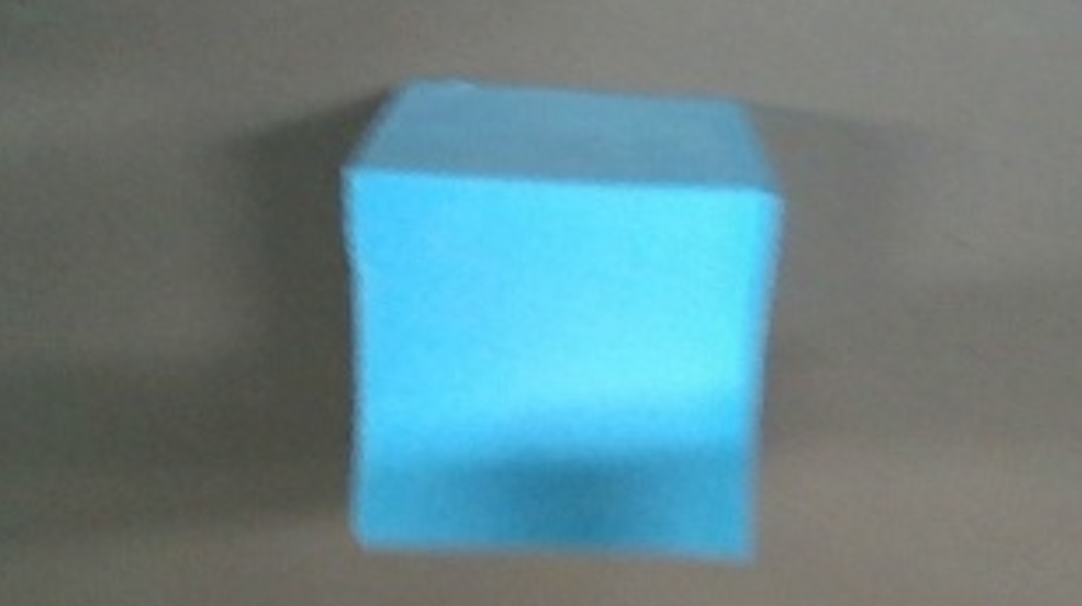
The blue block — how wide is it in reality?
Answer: 57 mm
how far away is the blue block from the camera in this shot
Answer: I'd say 185 mm.
